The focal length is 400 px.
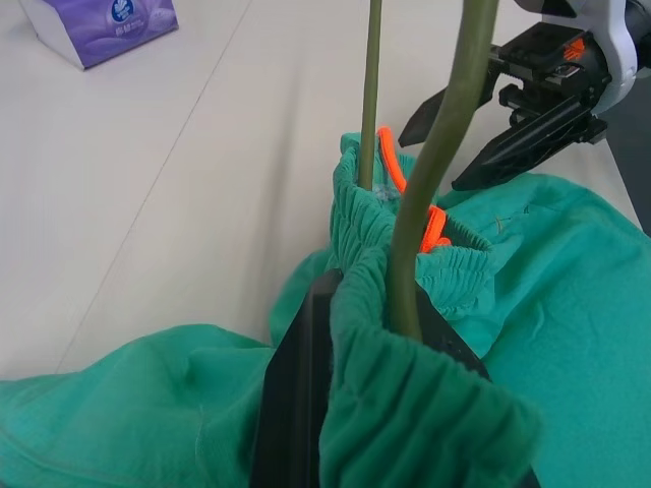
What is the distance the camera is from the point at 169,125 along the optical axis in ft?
1.128

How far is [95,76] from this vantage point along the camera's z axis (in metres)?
0.385

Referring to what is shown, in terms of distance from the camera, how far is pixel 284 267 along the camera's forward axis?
0.261 m

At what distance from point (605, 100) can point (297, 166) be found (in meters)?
0.203

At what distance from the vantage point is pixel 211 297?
24.7cm

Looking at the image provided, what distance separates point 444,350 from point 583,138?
223 millimetres

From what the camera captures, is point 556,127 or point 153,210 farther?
point 153,210

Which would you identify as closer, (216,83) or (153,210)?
(153,210)

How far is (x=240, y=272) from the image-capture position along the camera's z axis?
25.8 cm

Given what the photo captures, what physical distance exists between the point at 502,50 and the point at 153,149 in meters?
0.263

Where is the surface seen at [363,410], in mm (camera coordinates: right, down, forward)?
(6, 25, 62)

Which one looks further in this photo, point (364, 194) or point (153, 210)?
point (153, 210)

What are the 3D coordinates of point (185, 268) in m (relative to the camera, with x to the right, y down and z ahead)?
(-0.090, 0.015, 0.259)

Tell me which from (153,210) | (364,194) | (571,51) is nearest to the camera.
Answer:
(364,194)

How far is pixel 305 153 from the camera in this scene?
0.326 m

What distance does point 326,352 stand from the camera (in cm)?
6.7

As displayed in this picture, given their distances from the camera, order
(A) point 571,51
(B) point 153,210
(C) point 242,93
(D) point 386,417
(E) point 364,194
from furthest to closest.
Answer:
(C) point 242,93 > (B) point 153,210 > (A) point 571,51 > (E) point 364,194 > (D) point 386,417

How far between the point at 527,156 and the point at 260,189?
17.9 centimetres

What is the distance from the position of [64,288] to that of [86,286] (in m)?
0.014

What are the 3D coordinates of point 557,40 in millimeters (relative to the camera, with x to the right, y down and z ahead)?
(125, -111, 214)

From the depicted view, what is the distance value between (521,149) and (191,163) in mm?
235

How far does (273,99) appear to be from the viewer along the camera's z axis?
36.8 cm

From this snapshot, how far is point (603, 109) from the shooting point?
22.5 centimetres
